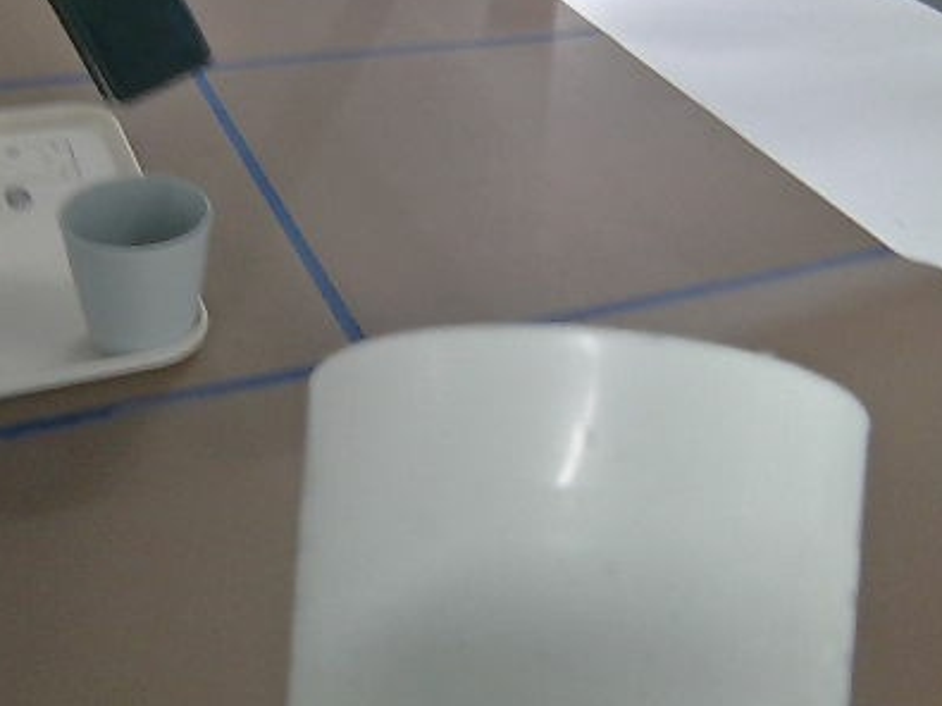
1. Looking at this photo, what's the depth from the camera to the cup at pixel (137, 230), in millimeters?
Around 614 mm
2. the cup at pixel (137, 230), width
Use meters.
Around 0.07 m
